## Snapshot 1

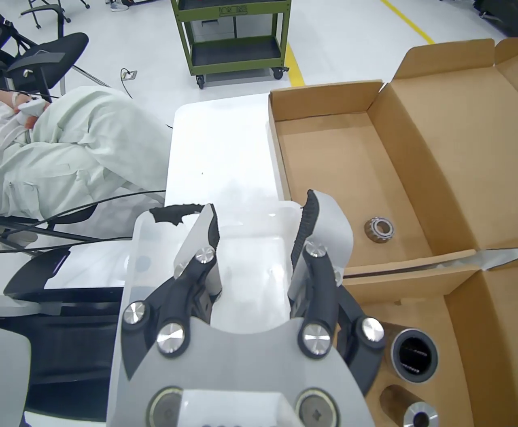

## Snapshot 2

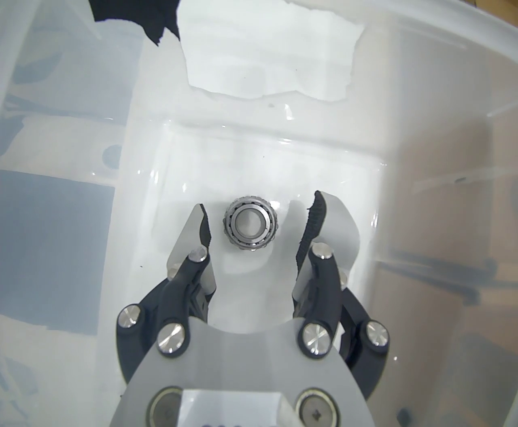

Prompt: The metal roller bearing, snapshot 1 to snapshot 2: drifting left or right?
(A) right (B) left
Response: (B)

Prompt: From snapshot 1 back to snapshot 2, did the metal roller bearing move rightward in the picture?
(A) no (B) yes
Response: (A)

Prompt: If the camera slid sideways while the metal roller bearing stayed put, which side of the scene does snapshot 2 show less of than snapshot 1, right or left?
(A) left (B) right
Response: (A)

